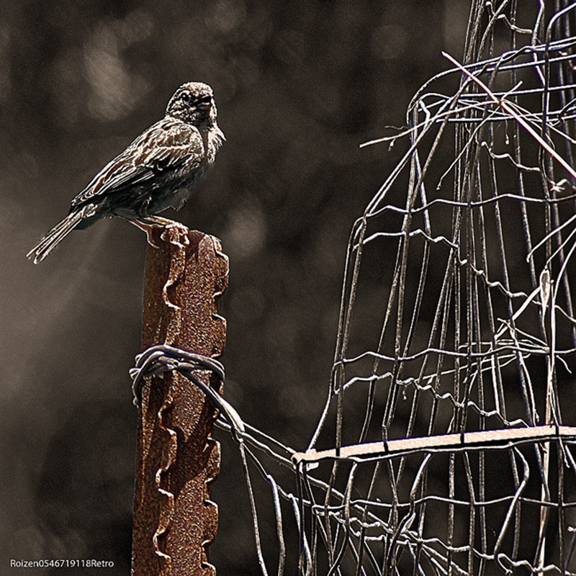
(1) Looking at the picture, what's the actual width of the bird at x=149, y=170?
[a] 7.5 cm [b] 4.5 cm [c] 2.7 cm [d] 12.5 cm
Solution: b
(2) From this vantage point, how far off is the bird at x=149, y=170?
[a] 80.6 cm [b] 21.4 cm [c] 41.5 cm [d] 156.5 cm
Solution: a
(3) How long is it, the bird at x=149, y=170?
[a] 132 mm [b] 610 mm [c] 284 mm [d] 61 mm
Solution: a
